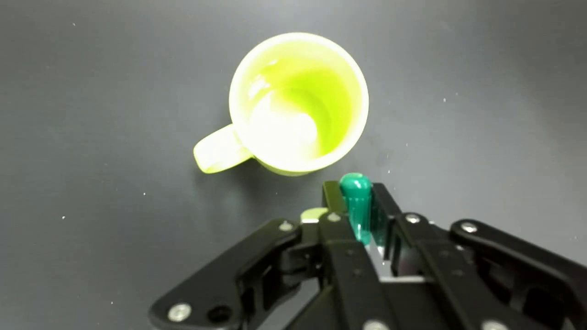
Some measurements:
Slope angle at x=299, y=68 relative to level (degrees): 90
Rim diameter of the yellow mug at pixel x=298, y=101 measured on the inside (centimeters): 7.7
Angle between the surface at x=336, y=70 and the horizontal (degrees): 84
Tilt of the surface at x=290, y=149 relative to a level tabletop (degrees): 4
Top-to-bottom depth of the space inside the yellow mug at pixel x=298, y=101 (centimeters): 9.3
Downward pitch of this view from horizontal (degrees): 85
